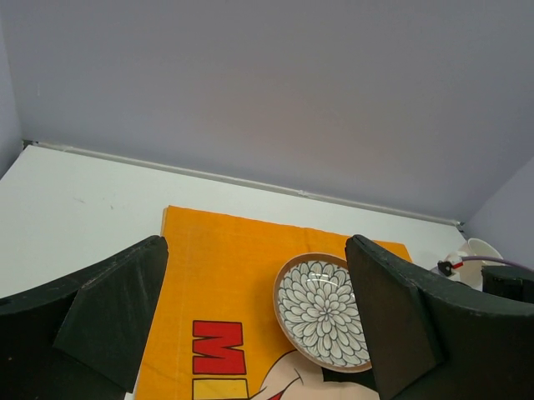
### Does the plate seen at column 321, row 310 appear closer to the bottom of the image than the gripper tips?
Yes

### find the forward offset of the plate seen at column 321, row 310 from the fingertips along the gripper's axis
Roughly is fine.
0.13 m

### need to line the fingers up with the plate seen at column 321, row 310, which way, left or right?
Right

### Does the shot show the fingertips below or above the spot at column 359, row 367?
Above

